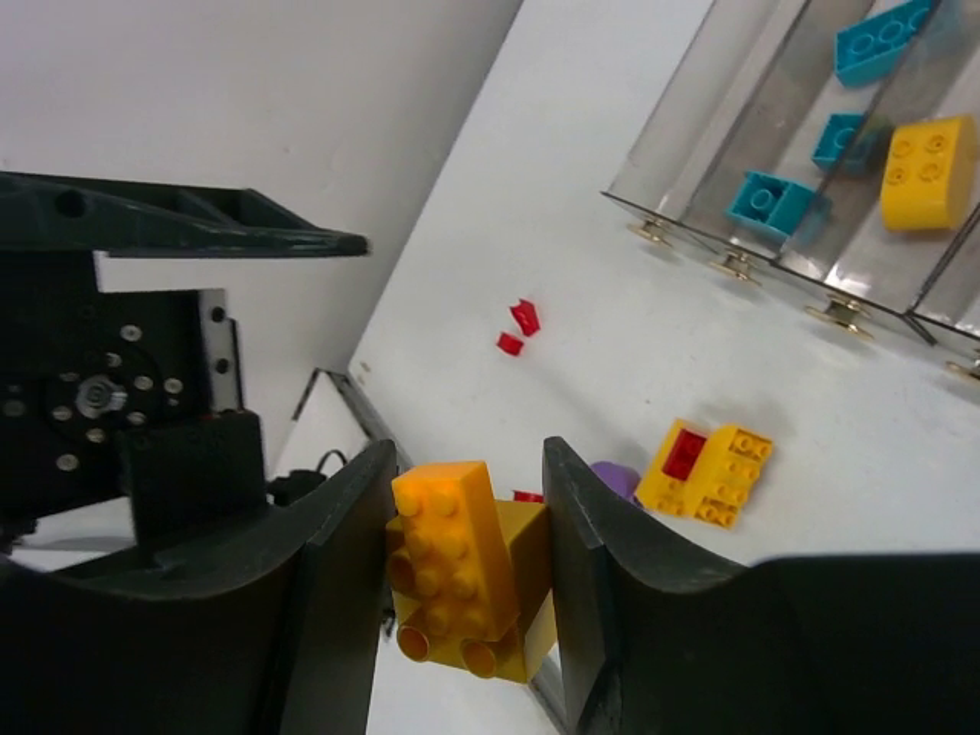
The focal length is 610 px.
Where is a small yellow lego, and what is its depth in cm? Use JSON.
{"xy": [927, 184], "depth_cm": 32.2}
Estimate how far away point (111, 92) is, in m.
0.639
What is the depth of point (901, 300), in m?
0.356
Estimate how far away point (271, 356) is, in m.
0.881
